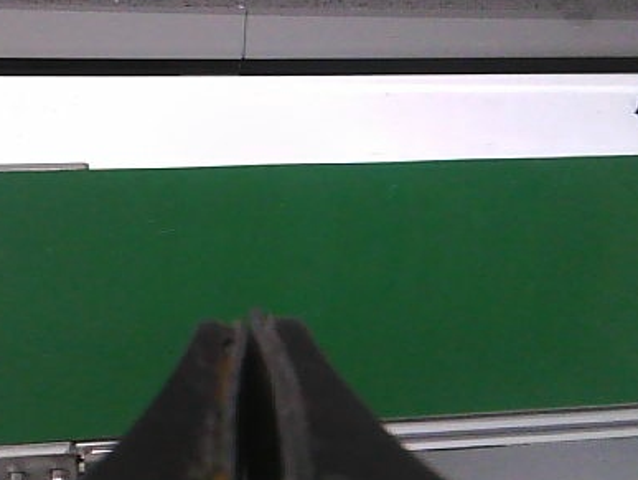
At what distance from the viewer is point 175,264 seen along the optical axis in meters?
0.357

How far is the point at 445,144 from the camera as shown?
556 mm

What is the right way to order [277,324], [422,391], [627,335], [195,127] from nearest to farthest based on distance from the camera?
[277,324]
[422,391]
[627,335]
[195,127]

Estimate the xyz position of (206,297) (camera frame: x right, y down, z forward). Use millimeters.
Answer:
(-48, 25, 347)

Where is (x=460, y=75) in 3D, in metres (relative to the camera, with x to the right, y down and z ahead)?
(0.107, -0.126, 0.622)

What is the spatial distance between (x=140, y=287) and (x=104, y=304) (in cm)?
1.7

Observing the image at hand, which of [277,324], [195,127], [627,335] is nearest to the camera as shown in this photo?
[277,324]

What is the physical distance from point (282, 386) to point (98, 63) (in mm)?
517

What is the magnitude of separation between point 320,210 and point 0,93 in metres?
0.275

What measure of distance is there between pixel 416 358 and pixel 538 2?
1.139 ft

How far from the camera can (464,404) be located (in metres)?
0.326

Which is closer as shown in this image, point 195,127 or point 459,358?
point 459,358

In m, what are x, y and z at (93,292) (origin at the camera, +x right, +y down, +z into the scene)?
(-0.096, 0.023, 0.340)

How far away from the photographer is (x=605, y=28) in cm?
62.3

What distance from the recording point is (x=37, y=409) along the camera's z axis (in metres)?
0.298

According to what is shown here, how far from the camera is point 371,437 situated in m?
0.083

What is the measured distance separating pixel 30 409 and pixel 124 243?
91mm

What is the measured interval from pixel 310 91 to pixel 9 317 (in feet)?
1.036

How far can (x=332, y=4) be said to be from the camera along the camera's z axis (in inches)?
21.80

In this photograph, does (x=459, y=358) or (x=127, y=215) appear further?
(x=127, y=215)

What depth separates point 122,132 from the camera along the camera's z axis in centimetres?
52.2

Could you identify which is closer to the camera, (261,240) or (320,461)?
(320,461)

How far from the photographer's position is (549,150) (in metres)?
0.564
